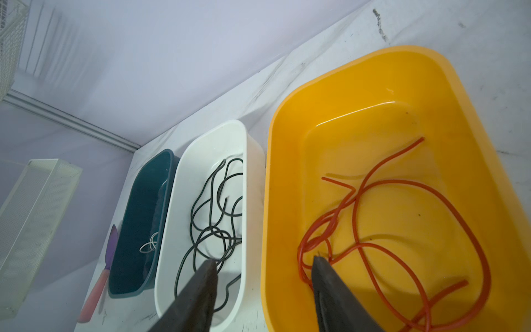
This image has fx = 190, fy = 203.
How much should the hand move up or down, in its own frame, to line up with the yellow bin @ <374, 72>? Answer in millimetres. Up by 77 mm
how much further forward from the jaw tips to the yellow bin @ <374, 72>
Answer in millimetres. 146 mm
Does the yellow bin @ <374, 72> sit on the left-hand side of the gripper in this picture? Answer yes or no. No
